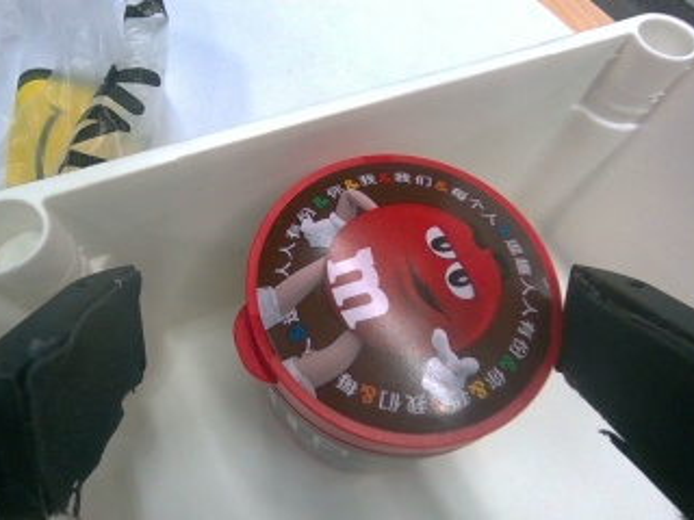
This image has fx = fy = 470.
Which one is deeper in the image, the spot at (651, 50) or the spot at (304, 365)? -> The spot at (651, 50).
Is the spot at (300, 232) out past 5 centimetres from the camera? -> Yes.
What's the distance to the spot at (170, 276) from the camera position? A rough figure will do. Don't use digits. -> Thirteen centimetres.
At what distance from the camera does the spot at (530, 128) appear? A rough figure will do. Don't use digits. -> Fifteen centimetres.
